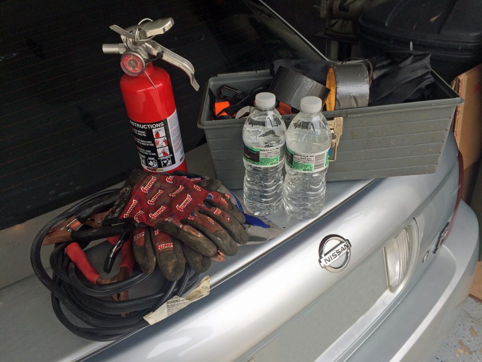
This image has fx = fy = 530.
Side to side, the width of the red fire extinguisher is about 5 inches.
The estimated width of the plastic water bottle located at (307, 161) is 3 inches.
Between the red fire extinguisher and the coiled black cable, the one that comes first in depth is the coiled black cable.
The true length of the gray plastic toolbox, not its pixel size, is 18 inches.
